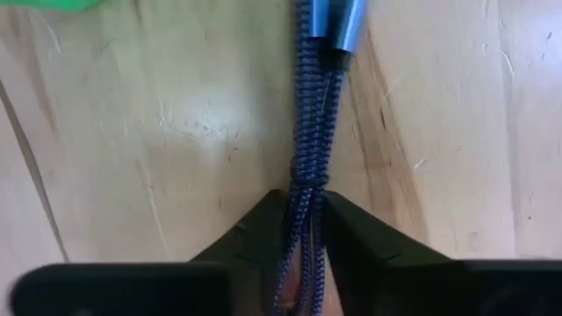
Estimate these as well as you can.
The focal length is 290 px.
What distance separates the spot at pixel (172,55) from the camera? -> Maybe 3.8 in.
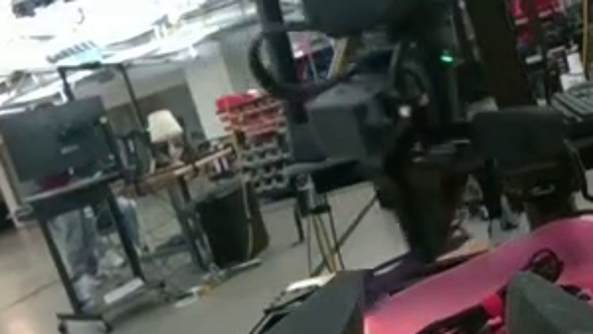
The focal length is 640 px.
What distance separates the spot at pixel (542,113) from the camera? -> Maybe 14.9 in.
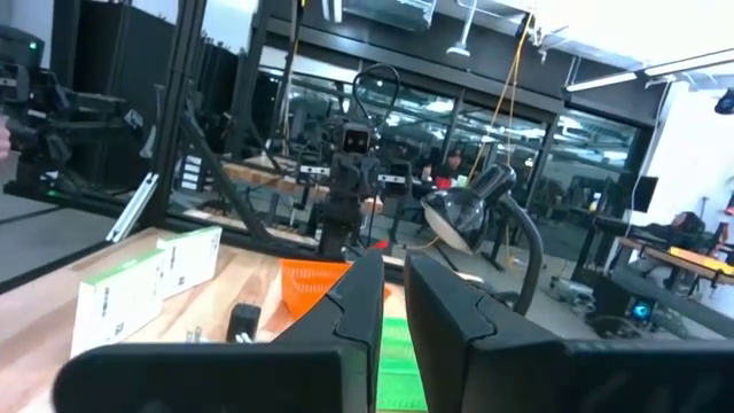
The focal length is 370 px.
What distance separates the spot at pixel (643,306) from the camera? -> Maybe 114.5 in.
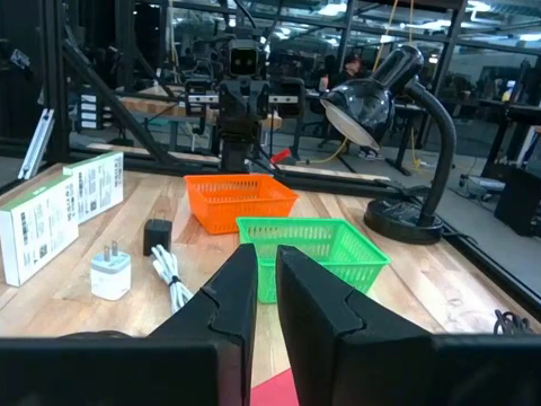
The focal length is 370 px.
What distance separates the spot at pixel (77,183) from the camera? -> Maybe 18.2 in.
